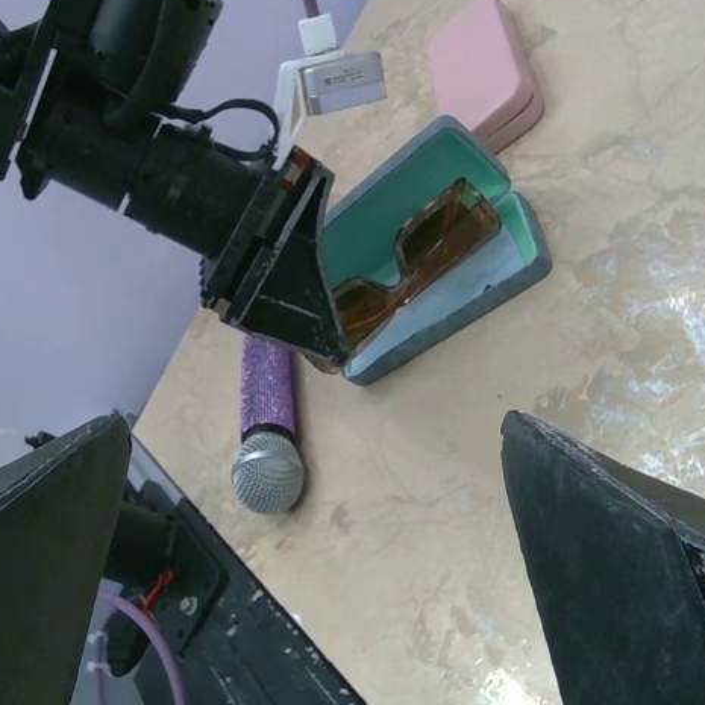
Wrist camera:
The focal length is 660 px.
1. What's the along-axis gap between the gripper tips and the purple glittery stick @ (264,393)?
About 23.7 centimeters
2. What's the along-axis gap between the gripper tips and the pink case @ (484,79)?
About 38.5 centimeters
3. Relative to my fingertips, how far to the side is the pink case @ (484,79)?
Right 12.5 centimeters
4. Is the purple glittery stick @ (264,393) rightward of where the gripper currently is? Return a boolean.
False
